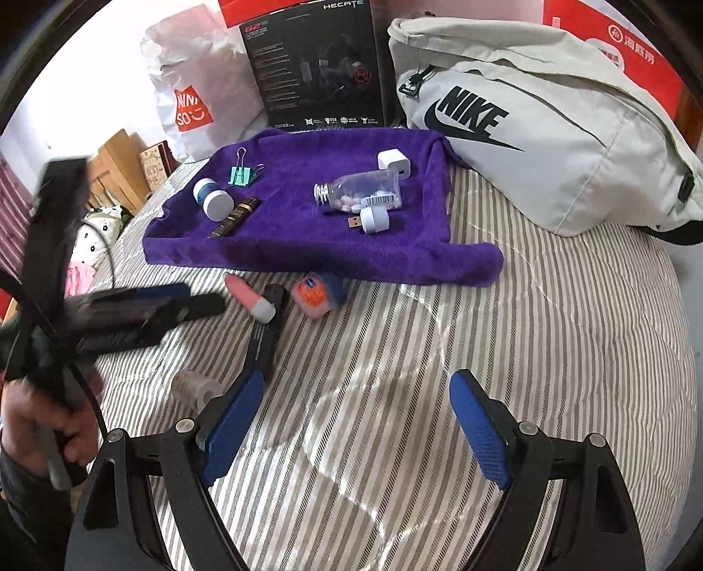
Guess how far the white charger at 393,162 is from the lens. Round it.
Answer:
about 26 centimeters
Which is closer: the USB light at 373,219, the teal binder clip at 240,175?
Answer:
the USB light
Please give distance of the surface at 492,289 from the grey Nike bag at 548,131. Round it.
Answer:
about 15 centimeters
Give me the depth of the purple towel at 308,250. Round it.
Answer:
about 20 centimeters
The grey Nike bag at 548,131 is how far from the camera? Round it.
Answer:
about 15 centimeters
